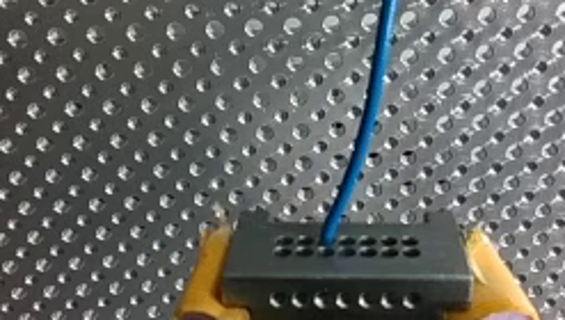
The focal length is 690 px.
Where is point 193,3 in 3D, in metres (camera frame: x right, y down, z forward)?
(-0.045, -0.079, 0.351)

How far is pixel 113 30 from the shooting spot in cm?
36.0

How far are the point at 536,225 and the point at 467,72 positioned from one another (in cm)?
11.0

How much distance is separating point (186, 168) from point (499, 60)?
183 millimetres

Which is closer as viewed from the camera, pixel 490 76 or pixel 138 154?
pixel 490 76

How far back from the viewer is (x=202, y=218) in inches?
16.17

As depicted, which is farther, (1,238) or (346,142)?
(1,238)

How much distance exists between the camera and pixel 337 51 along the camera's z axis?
1.181 feet

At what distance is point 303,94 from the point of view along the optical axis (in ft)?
1.22

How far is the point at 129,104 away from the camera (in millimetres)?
378

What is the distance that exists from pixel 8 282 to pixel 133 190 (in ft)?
0.34

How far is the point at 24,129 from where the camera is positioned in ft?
1.29

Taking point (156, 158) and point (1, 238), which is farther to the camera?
point (1, 238)

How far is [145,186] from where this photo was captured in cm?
40.2

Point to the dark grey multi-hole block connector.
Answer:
(346, 259)

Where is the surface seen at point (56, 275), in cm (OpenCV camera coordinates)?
(-13.7, 7.0, 43.3)

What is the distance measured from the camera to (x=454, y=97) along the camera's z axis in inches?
14.52
